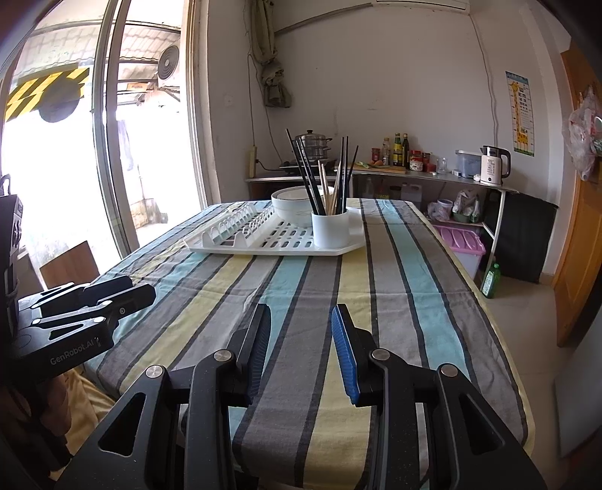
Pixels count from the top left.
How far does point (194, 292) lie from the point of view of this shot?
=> The depth is 33.0 cm.
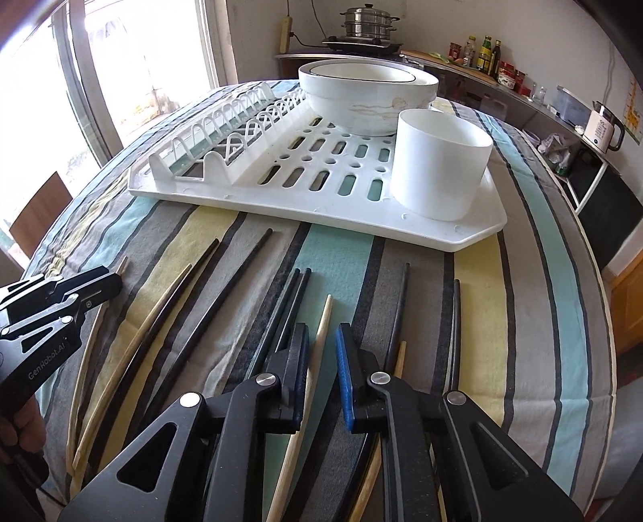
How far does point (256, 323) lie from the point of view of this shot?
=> The depth is 13.3 cm.
